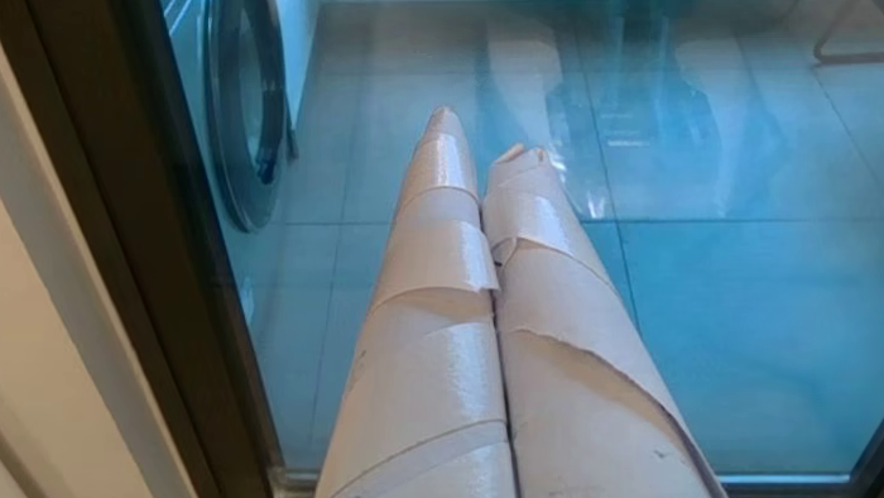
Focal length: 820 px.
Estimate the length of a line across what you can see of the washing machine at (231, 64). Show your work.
Actual size ≈ 9.7 cm
Opposite edges: (181, 76), (282, 54)
Size in the image = √((282 − 181)² + (76 − 54)²) = 103 px
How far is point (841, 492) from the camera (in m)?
1.226
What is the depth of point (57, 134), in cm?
73.7
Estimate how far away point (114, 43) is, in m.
0.678
